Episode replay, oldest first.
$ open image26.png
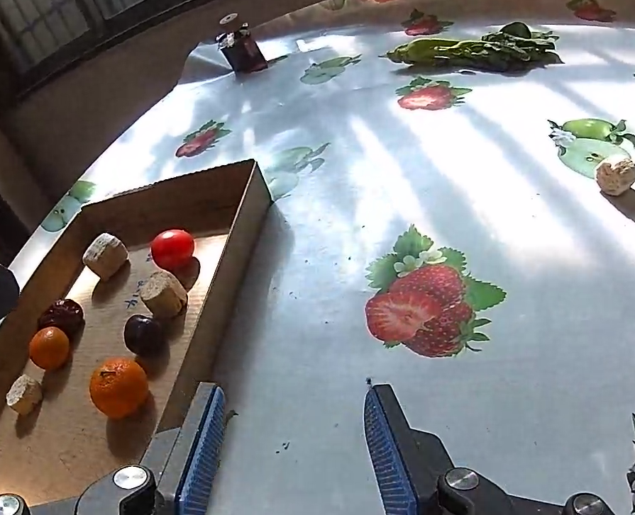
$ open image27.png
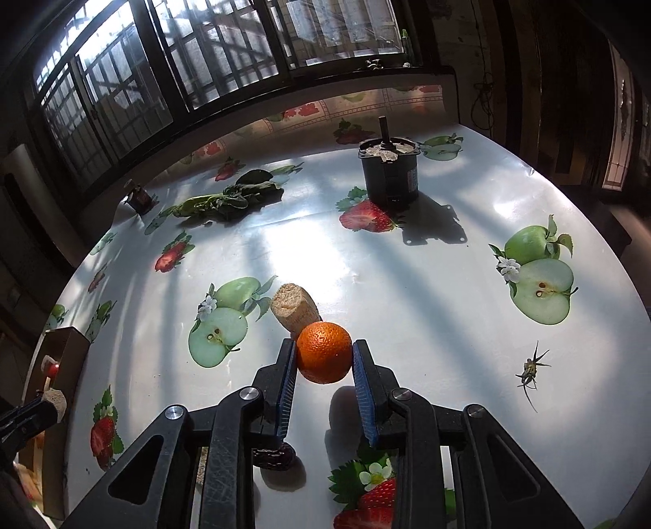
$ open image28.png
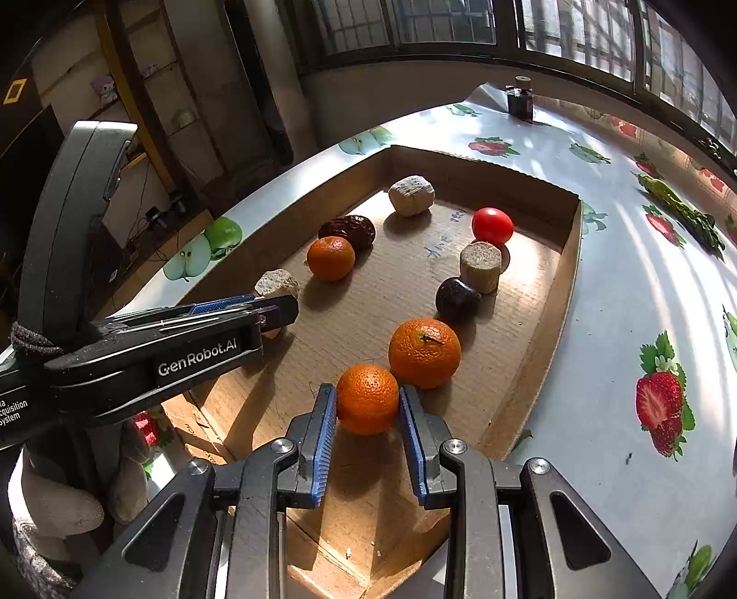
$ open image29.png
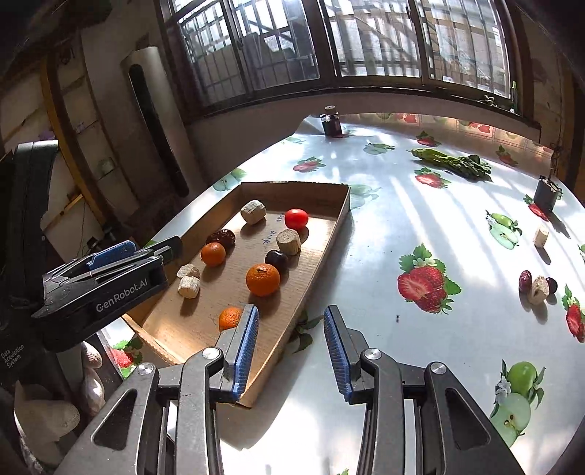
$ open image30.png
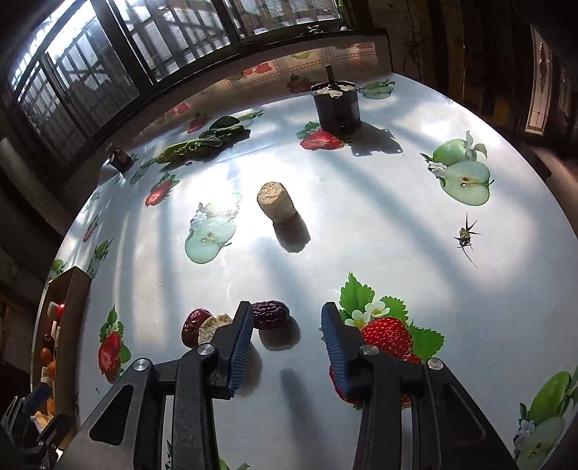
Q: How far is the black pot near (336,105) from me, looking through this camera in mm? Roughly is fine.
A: 223 mm.
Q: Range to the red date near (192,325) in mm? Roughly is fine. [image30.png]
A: 144 mm.
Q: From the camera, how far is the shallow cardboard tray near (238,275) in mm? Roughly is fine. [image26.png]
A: 276 mm.
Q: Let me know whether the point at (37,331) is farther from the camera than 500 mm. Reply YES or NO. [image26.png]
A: NO.
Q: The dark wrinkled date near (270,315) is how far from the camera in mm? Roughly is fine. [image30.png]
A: 136 mm.
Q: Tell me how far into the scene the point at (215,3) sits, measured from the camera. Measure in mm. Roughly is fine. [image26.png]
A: 1216 mm.
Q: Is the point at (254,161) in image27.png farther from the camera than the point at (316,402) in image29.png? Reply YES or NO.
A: YES.
